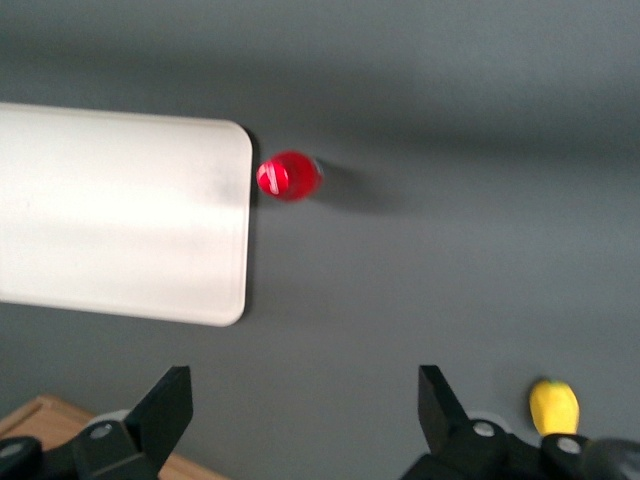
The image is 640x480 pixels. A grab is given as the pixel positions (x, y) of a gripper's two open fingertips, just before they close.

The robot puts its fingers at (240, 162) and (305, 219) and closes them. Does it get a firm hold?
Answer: Yes

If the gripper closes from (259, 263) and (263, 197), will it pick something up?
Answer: No

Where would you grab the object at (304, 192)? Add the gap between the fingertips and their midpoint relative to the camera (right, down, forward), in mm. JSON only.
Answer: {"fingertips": [[286, 212], [287, 143]], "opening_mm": 61, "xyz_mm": [-34, -56, 346]}

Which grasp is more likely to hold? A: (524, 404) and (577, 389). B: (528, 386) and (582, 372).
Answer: A

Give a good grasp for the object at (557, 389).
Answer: [[524, 425], [577, 385]]

